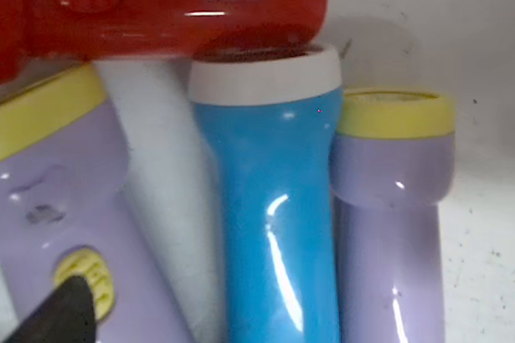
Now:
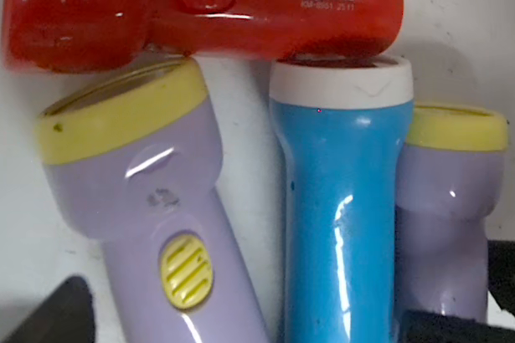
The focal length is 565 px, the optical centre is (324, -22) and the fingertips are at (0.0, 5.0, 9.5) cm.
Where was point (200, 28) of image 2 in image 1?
[92, 32]
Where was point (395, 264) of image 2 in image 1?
[336, 261]
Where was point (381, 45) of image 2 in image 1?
[306, 33]
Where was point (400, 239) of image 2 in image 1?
[342, 234]
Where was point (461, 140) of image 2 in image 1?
[401, 126]
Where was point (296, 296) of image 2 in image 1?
[230, 300]
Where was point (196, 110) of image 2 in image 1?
[80, 121]
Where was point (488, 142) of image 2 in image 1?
[431, 127]
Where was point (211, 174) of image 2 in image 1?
[111, 184]
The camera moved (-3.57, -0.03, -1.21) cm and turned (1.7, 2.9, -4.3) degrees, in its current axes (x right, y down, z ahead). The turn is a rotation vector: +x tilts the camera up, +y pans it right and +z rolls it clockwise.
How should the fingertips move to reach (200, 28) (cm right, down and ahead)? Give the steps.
In image 1: (92, 32)
Lens distortion: small
With the camera's turn undone = (92, 32) rotated by (-1.7, -2.9, 4.3) degrees = (53, 31)
Disparity in x = 53 − 200 = -147 px
Pixels from centre = 53 − 324 = -271 px
Depth = (focal length × move right − pixels from centre × move ahead) / disparity = (565 × (-3.57) − (-271) × (-1.21)) / (-147) = (-2017.05 − 327.91) / (-147) = -2344.96 / (-147) = 16.0 cm
Right of the camera = (x − centre x) × depth / focal length = (200 − 324) × 16.0 / 565 = -3.5 cm
Down from the camera = (y − centre y) × depth / focal length = (28 − (-22)) × 16.0 / 565 = 1.4 cm
From the fingertips = (right, down, depth) − fingertips = (-3.5, 1.4, 16.0) − (0.0, 5.0, 9.5) = (-3.5, -3.6, 6.5) cm
Between the fingers? no
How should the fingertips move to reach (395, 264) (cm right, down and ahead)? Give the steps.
In image 1: (336, 261)
Lens distortion: small
With the camera's turn undone = (336, 261) rotated by (-1.7, -2.9, 4.3) degrees = (285, 282)
Disparity in x = 285 − 395 = -110 px
Pixels from centre = 285 − 324 = -39 px
Depth = (focal length × move right − pixels from centre × move ahead) / disparity = (565 × (-3.57) − (-39) × (-1.21)) / (-110) = (-2017.05 − 47.19) / (-110) = -2064.24 / (-110) = 18.8 cm
Right of the camera ≈ 2.4 cm
Down from the camera ≈ 8.9 cm
From the fingertips = (right, down, depth) − fingertips = (2.4, 8.9, 18.8) − (0.0, 5.0, 9.5) = (2.4, 3.9, 9.3) cm
Between the fingers? no
